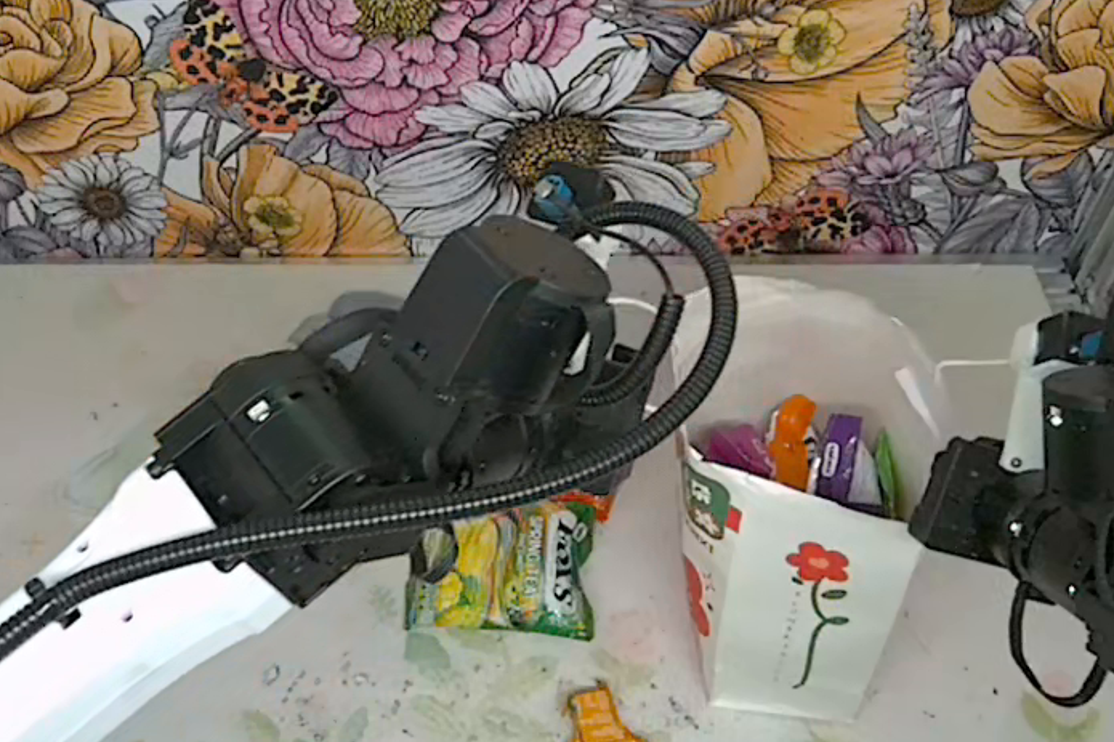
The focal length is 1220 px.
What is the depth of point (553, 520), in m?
1.007
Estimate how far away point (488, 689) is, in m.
0.943
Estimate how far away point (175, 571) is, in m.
0.411
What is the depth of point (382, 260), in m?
1.258
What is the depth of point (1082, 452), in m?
0.573
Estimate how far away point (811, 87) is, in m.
1.115
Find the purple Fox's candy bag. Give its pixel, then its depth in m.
(835, 451), 0.857 m
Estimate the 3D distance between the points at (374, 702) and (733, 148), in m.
0.617
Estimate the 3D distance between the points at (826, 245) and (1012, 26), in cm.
28.6
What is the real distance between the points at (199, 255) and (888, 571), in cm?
77.0
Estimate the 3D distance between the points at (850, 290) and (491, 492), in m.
0.524
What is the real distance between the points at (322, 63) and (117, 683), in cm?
76.4
